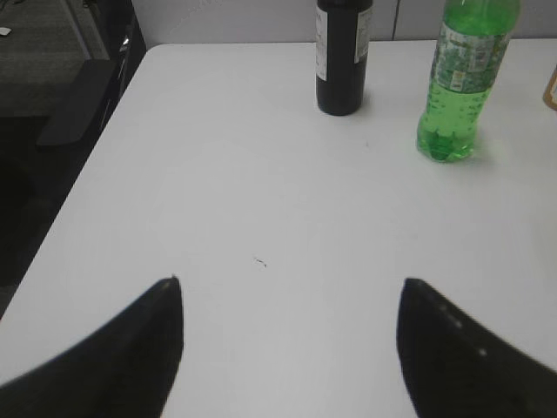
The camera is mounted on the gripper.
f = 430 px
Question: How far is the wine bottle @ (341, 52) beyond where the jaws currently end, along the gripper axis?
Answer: Still 15.3 in.

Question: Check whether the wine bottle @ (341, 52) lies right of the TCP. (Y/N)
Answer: Y.

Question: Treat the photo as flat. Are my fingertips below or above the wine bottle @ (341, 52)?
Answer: In the photo, the fingertips are below the wine bottle @ (341, 52).

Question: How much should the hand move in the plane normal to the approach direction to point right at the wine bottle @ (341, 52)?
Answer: Move the gripper 2.4 in right and 2.2 in up.

